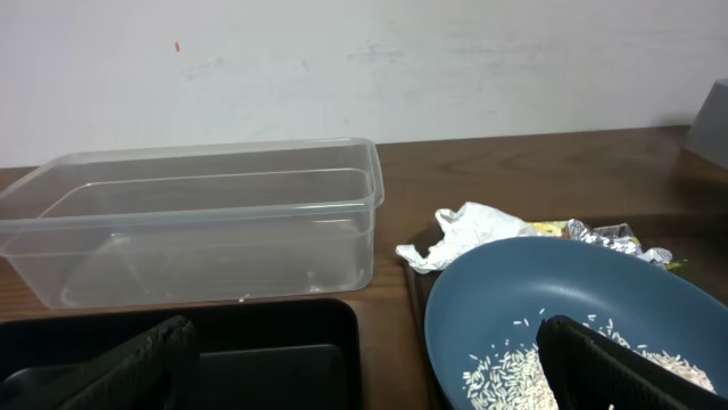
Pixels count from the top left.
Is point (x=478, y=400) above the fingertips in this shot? no
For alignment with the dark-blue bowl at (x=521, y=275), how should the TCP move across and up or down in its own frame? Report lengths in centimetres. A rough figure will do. right: 13cm, then down: 12cm
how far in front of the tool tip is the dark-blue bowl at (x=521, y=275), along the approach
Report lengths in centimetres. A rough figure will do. 18cm
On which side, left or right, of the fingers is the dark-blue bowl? right
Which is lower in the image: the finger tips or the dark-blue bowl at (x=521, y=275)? the finger tips
